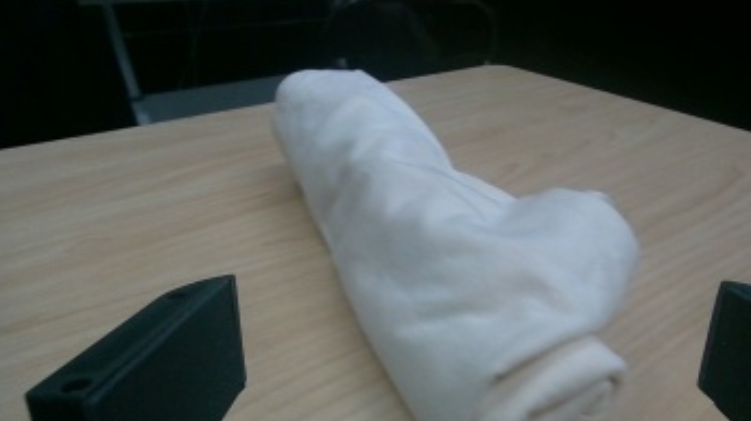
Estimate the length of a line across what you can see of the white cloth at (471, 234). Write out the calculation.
Physical span: about 9.1 cm
Edges: (349, 300), (555, 189)
Span in the image = sqrt((555 - 349)^2 + (300 - 189)^2) = 234 px
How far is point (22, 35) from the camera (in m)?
1.516
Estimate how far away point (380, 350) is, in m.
0.169
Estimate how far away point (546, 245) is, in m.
0.152
